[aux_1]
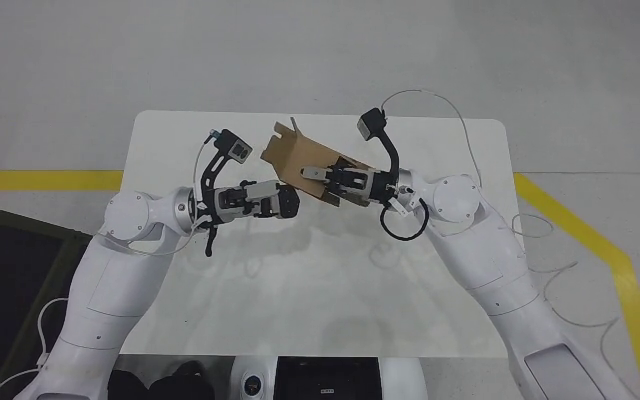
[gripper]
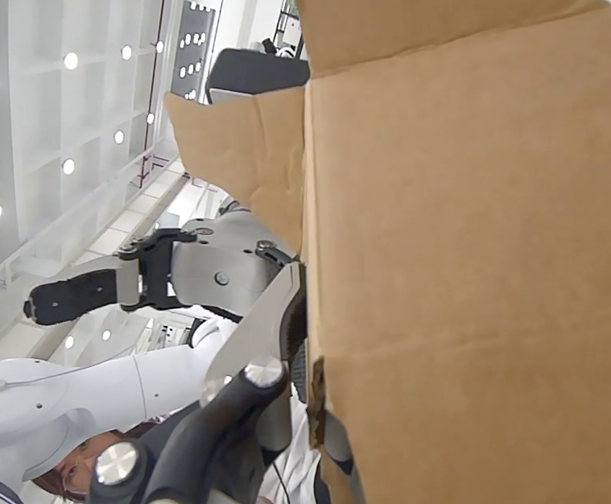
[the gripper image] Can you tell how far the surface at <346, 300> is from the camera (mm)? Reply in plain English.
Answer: In camera coordinates, the surface at <346, 300> has a depth of 69 millimeters.
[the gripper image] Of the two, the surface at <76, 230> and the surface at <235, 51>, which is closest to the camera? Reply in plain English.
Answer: The nearer to the camera, of the surface at <76, 230> and the surface at <235, 51>, is the surface at <235, 51>.
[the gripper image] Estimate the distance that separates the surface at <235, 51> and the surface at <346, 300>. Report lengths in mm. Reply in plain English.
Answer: The real-world distance between the surface at <235, 51> and the surface at <346, 300> is approximately 166 millimeters.
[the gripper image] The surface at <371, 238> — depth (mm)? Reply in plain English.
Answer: The depth of the surface at <371, 238> is 75 millimeters.
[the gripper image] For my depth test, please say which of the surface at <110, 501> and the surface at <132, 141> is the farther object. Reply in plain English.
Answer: For the surface at <110, 501> versus the surface at <132, 141>, the deeper object is the surface at <132, 141>.
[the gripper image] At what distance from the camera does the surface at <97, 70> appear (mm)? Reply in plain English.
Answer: Looking through the camera, the surface at <97, 70> is about 5957 millimeters away.
